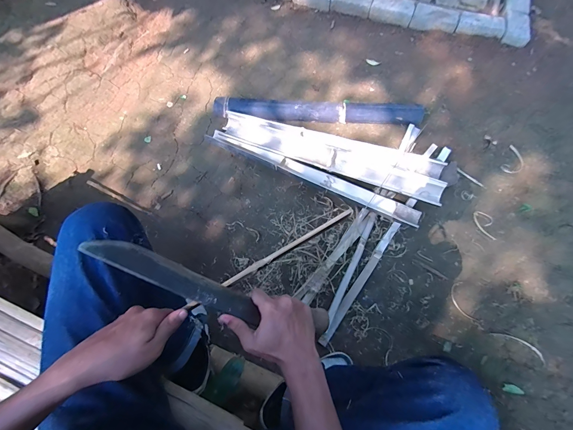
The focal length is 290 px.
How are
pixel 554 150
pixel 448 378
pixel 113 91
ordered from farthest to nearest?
pixel 113 91
pixel 554 150
pixel 448 378

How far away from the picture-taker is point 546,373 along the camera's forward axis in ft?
2.941

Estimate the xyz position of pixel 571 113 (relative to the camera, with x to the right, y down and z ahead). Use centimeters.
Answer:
(126.5, -44.9, 127.9)

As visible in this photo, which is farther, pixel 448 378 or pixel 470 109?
pixel 470 109

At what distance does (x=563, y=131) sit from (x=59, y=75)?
2.353m

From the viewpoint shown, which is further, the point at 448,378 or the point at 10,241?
the point at 10,241

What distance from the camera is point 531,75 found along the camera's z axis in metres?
1.359

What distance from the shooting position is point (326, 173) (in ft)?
3.712

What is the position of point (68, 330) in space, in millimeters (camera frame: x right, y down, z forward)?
(-309, 165, 409)

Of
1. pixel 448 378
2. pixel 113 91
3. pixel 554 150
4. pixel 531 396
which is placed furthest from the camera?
pixel 113 91

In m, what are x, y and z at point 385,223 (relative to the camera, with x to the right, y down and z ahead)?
(0.359, 0.032, 1.046)

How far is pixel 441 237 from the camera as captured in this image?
1068 millimetres

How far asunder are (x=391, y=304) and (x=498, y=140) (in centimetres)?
84.4

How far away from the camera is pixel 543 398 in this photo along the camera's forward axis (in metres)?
0.869

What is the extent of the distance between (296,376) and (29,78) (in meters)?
1.884

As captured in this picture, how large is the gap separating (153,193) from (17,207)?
54.9 cm

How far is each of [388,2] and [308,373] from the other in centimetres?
177.7

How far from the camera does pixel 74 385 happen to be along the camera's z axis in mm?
281

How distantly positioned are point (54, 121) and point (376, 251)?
153.4cm

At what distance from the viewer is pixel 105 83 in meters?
1.435

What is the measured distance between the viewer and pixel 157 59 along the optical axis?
1.502 metres

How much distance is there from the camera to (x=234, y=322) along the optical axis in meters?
0.377

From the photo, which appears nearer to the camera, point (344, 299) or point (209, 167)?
point (344, 299)
